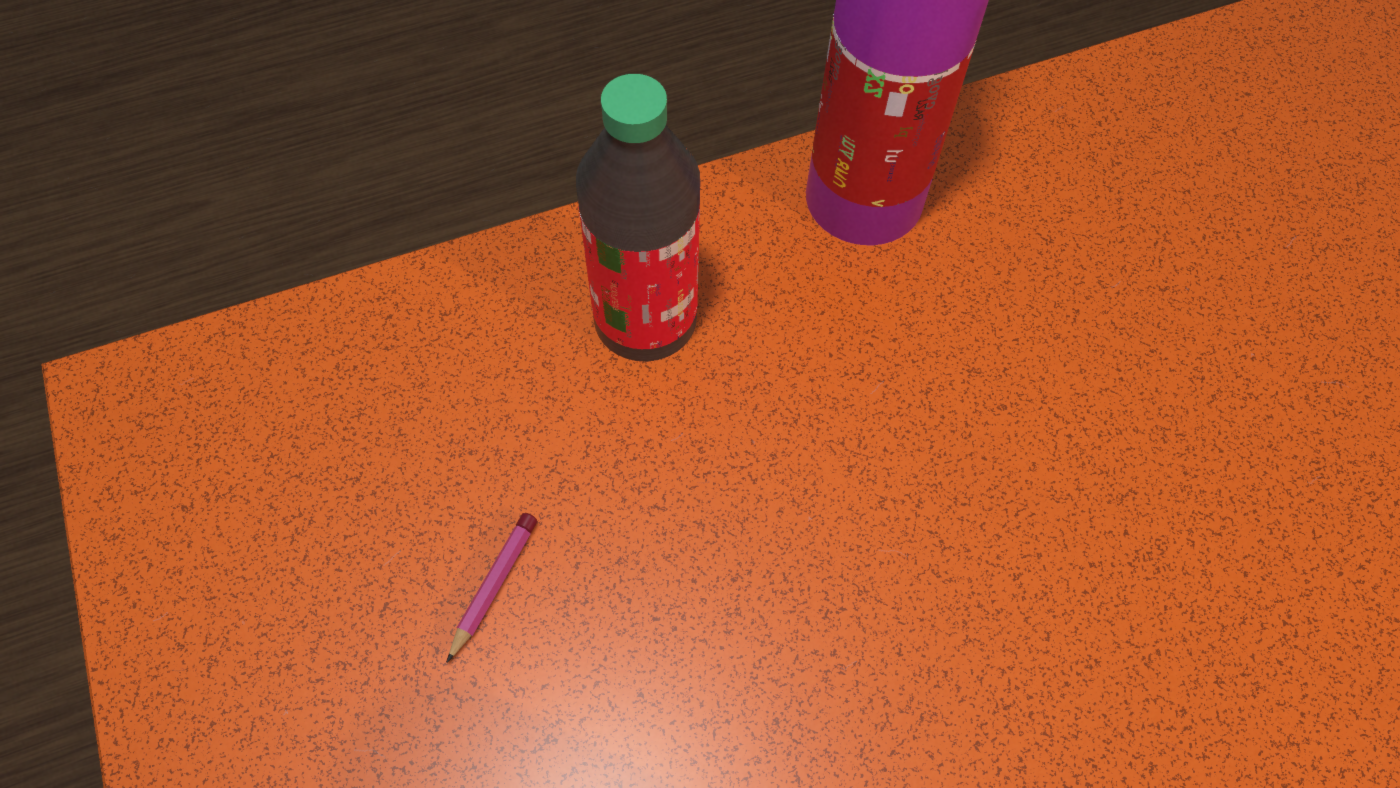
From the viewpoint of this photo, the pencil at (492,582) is 59.9 cm away.
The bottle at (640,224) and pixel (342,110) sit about 129.6 cm from each other.
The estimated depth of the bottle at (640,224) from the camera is 55.2 cm.
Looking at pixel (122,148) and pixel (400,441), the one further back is pixel (122,148).
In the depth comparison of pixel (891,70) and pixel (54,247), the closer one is pixel (891,70).
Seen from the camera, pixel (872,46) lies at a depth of 57.0 cm.
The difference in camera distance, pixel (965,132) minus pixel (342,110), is -94.0 cm.
